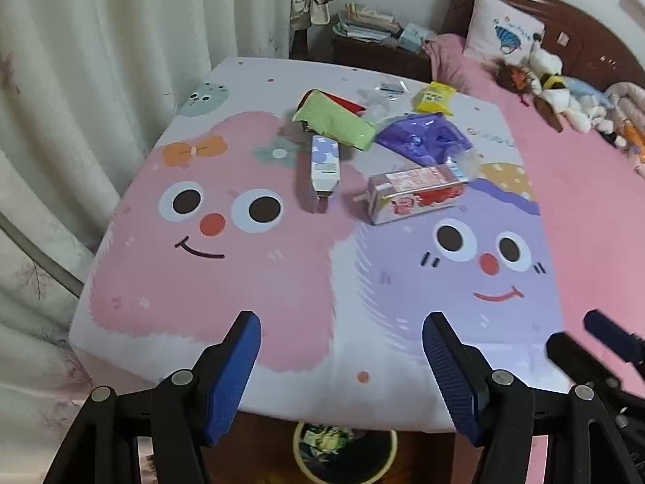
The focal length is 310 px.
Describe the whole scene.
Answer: A table with a cartoon-printed cover stands between a pale curtain and a bed with pink bedding. Several packages and wrappers lie toward its far side, and a bin sits below the near edge. Black and blue gripper fingers reach in from the bottom of the view.
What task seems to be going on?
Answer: Tidying up items on a table
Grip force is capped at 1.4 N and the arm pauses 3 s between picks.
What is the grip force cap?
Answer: The grip force is capped at 1.4 N.
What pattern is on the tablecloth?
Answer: Cartoon smiling faces
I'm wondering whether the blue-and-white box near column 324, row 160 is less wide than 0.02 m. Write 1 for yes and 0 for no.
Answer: 0
